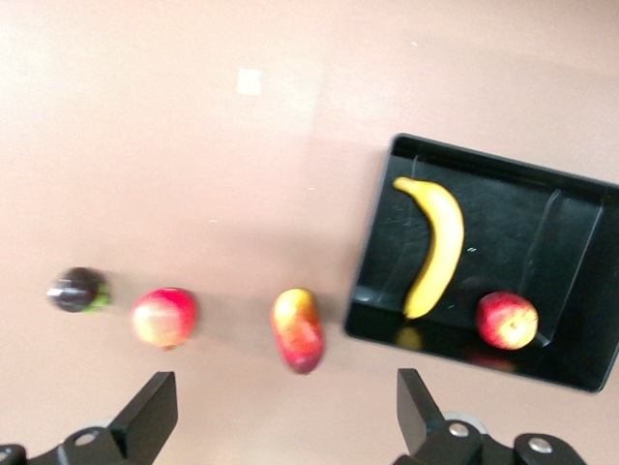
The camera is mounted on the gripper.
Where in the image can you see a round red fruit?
[165, 315]
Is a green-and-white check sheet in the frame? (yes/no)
No
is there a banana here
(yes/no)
Yes
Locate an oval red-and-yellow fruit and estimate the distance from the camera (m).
[299, 329], 0.50 m
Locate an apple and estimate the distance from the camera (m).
[506, 320], 0.47 m
